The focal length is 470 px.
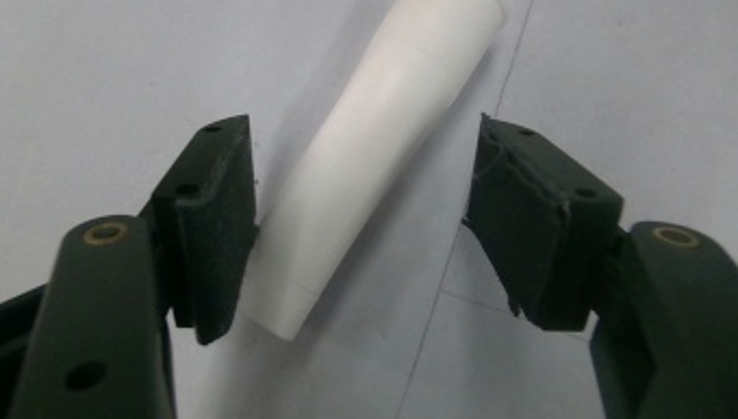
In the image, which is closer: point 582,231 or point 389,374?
point 582,231

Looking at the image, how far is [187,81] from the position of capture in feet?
0.391

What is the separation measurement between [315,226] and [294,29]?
5.5 cm

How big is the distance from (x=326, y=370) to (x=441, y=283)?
3.6 centimetres

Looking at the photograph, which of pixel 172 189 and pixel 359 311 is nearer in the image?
pixel 172 189

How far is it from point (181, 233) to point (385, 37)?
0.198ft

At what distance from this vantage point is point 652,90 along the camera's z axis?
12.5cm

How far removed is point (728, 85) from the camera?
126mm

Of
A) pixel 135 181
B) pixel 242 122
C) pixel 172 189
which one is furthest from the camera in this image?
pixel 135 181

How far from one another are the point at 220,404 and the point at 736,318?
105 millimetres

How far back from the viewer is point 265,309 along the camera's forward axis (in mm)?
100

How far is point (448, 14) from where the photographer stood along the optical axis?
3.92 inches

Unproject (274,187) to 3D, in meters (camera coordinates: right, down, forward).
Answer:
(-0.024, -0.006, 0.119)

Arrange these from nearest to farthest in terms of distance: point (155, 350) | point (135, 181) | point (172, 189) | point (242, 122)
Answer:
1. point (155, 350)
2. point (172, 189)
3. point (242, 122)
4. point (135, 181)

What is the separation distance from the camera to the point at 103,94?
0.118 meters

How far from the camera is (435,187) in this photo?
12.1cm

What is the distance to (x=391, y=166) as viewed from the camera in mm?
103

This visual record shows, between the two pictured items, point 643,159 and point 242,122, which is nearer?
point 242,122

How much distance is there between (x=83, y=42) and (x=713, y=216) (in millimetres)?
168

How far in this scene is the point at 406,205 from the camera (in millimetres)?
120

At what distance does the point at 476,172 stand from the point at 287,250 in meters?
0.047

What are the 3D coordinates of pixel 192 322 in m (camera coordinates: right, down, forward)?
(-0.031, 0.020, 0.081)

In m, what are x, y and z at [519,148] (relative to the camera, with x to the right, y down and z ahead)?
(0.029, -0.012, 0.094)
